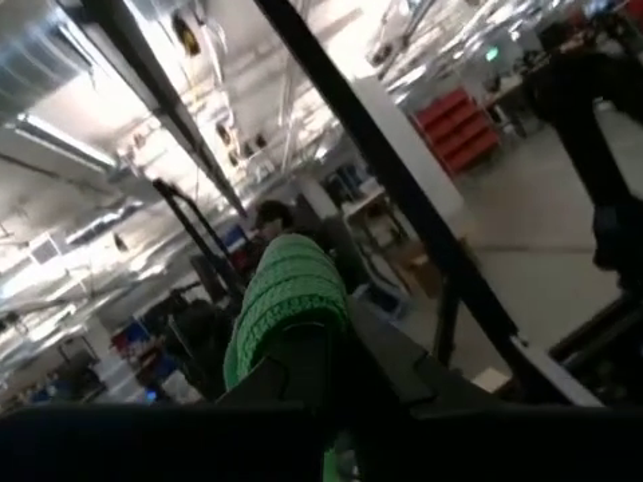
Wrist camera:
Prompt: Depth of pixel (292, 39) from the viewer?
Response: ~0.617 m

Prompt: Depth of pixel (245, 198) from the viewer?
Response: ~5.201 m

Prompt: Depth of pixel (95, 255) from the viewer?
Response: ~4.945 m

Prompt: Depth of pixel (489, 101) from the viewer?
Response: ~5.321 m

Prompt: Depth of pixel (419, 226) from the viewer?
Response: ~0.629 m

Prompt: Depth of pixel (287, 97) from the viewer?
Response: ~5.214 m

